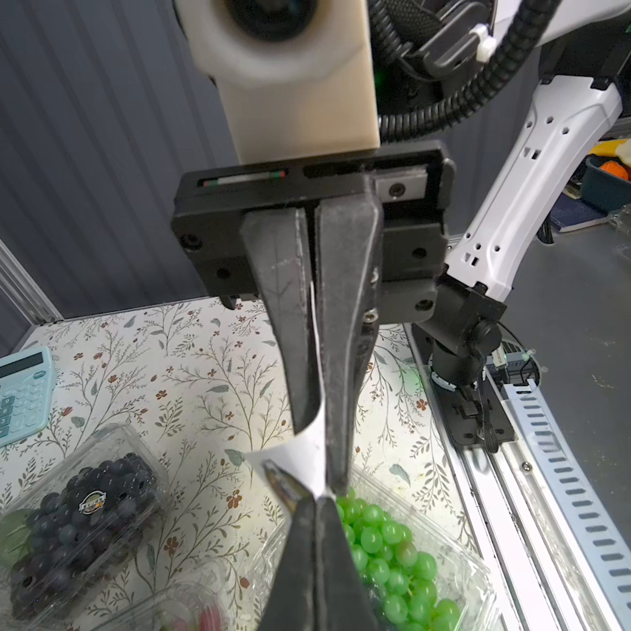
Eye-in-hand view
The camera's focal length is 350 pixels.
How far must the end effector move forward until its tips are level with the small round label at (93,500) (centimeters)? Number only. 17.8
Looking at the gripper, is the small round label at (93,500) off to its left or its right? left
